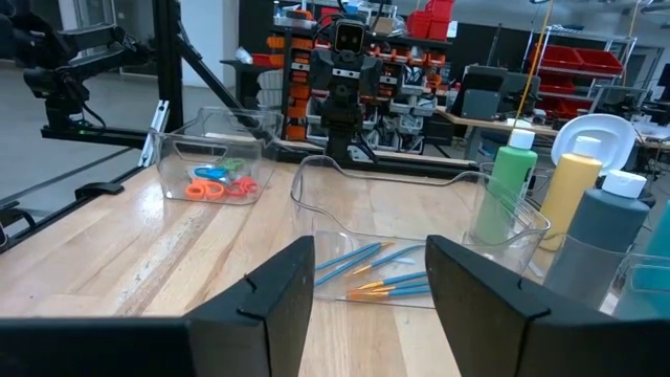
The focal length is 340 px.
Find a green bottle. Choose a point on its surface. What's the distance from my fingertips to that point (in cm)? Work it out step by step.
Where the fingertips would meet: at (369, 247), depth ≈ 10.9 cm
Green bottle: at (515, 158), depth ≈ 44.3 cm
Forward = object depth - fingertip depth = 44.3 - 10.9 = 33.4 cm
Right of the fingertips ≈ 22.5 cm
Down from the fingertips ≈ -6.0 cm
Distance = √(forward² + right² + down²) = √(33.4² + 22.5² + (-6.0)²) = 40.7 cm
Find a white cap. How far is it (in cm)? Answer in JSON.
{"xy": [624, 183], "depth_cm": 29.7}
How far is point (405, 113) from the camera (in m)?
2.276
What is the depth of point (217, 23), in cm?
476.5
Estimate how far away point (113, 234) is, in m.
0.418
